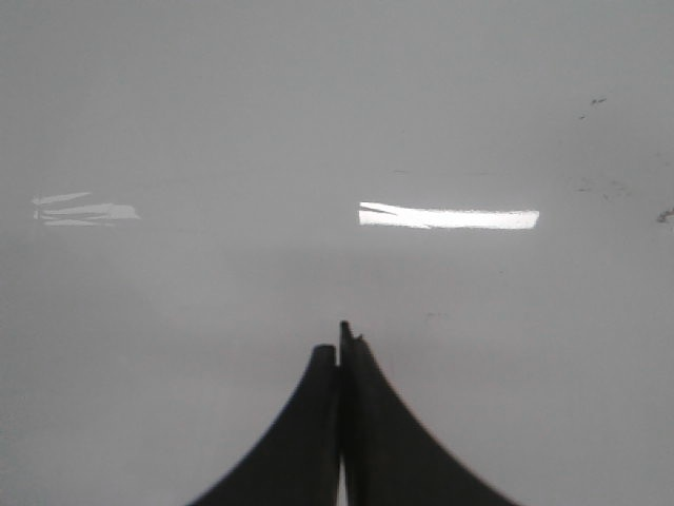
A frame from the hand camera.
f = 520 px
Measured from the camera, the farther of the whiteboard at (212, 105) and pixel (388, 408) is the whiteboard at (212, 105).
